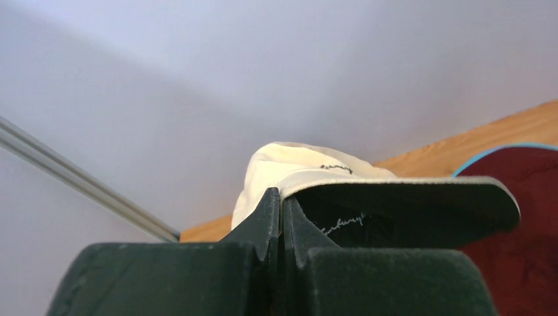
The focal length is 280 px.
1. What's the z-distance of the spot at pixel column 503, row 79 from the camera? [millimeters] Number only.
554
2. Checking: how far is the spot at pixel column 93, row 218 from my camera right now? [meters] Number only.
0.608
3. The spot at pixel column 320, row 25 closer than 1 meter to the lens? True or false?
True.
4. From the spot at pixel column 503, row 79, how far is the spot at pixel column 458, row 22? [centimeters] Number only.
18.6
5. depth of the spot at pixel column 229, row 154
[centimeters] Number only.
61.8
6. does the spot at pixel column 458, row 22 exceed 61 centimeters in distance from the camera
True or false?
False.
